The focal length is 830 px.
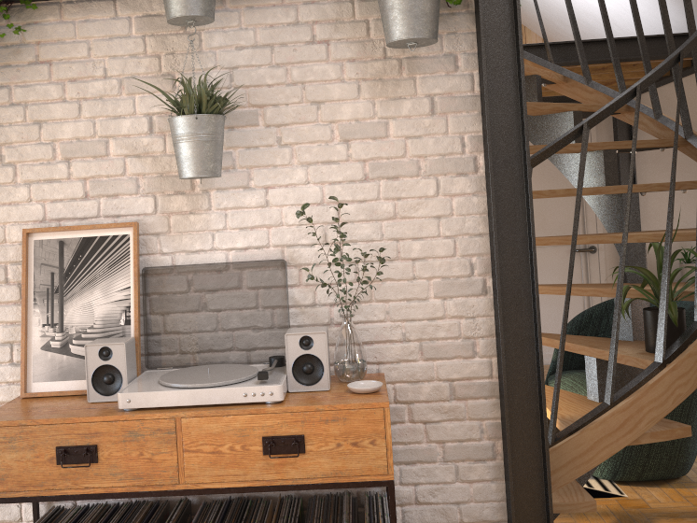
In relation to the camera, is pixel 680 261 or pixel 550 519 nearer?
pixel 550 519

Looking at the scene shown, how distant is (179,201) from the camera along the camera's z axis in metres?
2.91

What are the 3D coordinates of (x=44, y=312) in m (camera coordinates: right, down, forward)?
(-1.06, 0.18, 2.85)

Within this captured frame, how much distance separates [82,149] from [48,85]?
0.87ft

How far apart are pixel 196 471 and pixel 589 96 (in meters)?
3.47

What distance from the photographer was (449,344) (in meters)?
2.93

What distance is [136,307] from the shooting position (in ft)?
9.28

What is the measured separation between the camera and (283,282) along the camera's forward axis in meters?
2.91

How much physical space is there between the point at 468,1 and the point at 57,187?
1601 mm

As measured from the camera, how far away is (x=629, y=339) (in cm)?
371

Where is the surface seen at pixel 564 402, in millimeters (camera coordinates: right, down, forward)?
(918, 595, 3630)

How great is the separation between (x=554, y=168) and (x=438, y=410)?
508 centimetres

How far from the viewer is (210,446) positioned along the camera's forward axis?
2499 mm

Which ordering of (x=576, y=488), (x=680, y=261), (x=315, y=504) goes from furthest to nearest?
(x=680, y=261)
(x=576, y=488)
(x=315, y=504)

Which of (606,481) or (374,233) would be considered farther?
(606,481)

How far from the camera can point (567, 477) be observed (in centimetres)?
307

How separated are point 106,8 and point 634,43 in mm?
3606

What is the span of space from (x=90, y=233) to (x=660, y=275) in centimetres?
225

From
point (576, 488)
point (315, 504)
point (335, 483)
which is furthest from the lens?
point (576, 488)

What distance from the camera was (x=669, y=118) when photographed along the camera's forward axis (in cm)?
455

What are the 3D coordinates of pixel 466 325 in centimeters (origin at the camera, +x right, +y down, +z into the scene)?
(41, 22, 293)

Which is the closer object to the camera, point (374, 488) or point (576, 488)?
point (374, 488)

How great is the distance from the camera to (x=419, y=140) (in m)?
2.89
